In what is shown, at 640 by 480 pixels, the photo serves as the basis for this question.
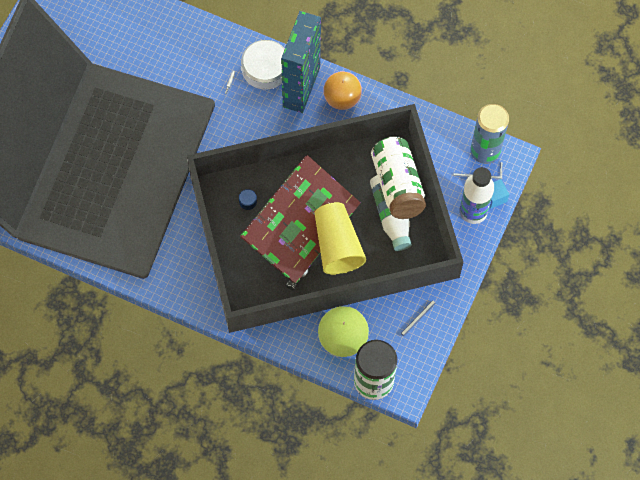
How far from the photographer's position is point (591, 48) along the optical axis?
3793 millimetres

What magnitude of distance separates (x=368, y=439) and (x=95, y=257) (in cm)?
94.0

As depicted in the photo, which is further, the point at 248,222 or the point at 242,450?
the point at 242,450

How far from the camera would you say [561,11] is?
3829 millimetres

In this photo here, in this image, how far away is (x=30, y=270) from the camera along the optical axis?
357.5 cm

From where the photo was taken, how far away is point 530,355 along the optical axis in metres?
3.510

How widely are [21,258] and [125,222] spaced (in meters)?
0.894

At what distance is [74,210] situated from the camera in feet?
9.069

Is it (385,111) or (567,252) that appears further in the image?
(567,252)

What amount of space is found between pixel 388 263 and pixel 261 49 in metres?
0.450

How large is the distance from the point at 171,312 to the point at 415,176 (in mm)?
466

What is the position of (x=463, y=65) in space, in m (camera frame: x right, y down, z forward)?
(0.334, -0.407, 3.774)

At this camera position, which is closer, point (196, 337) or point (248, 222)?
point (248, 222)

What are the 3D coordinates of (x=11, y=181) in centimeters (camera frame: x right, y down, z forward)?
(-51.7, -9.8, 271.7)

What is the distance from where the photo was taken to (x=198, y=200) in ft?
8.876

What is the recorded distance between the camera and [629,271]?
3.585m

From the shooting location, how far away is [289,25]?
3810 millimetres
